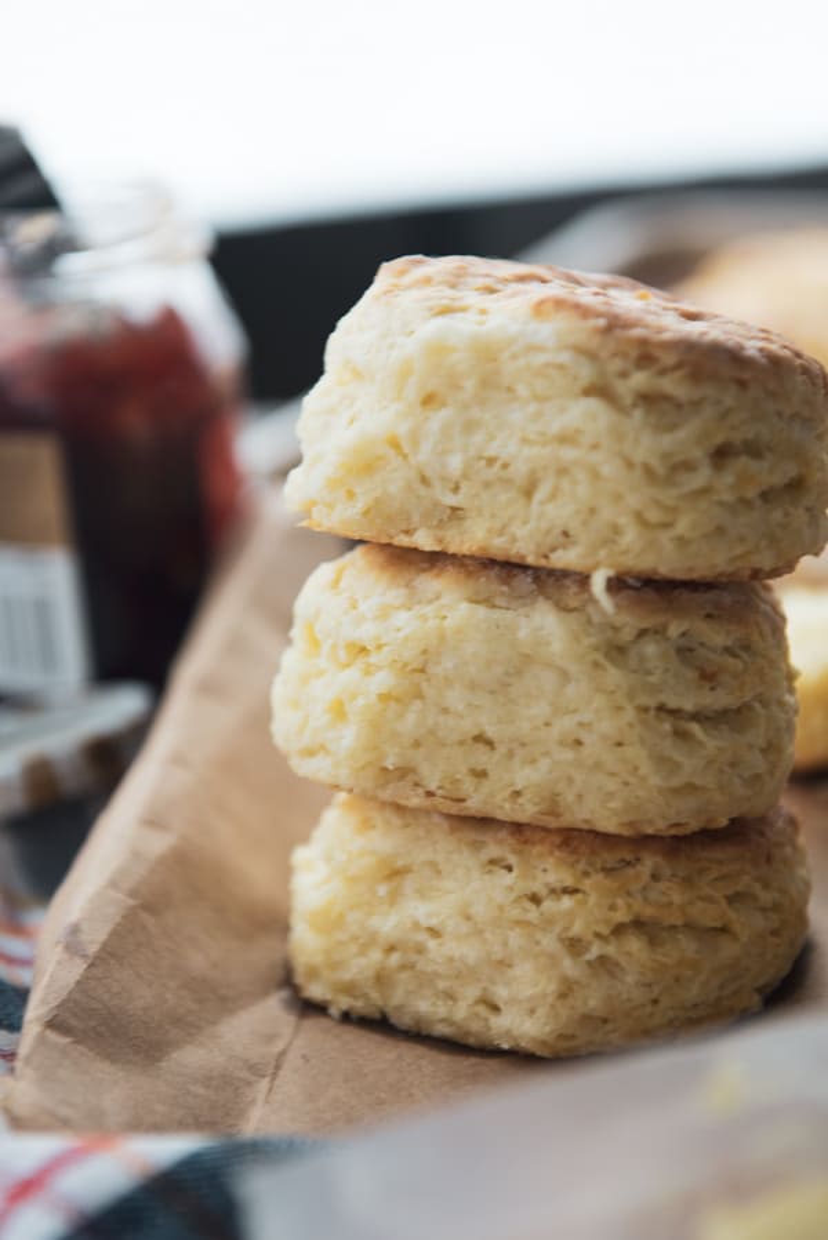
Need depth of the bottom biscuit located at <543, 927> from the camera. 31.1 centimeters.
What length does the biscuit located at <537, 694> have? 6.4 centimeters.
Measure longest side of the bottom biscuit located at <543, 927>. 6.6 centimeters.
